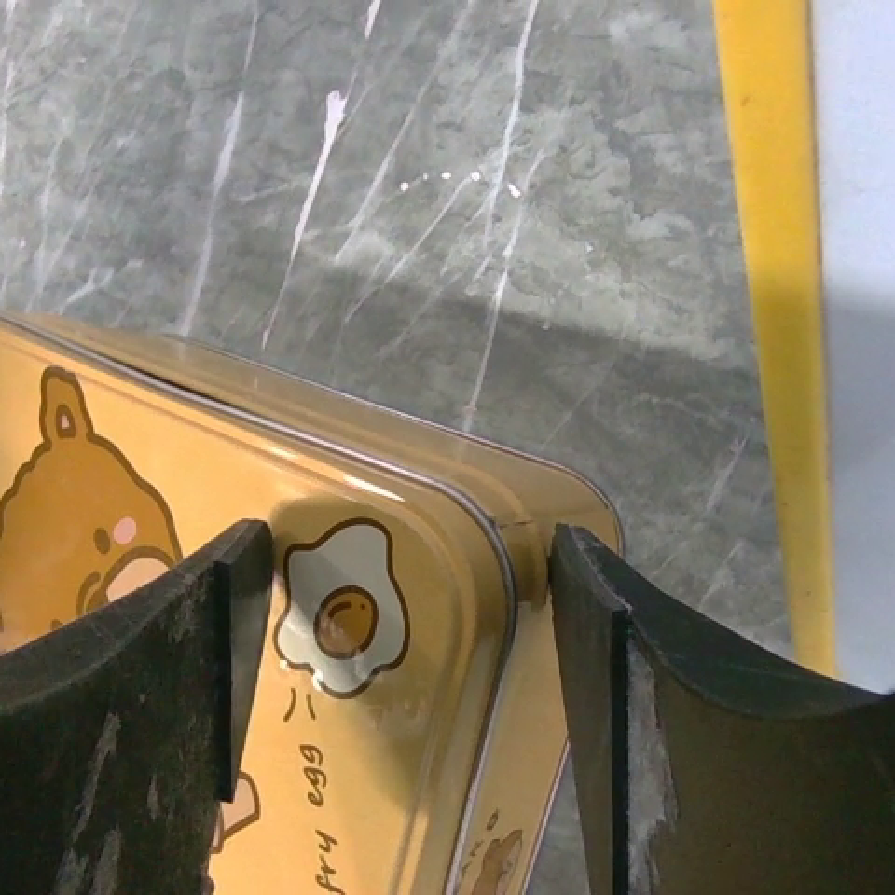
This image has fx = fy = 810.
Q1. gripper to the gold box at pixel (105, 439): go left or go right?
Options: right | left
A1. left

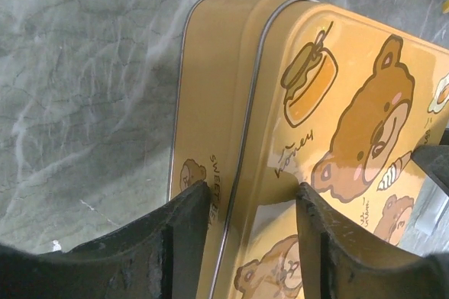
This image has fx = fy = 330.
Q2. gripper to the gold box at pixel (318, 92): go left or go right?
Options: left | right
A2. right

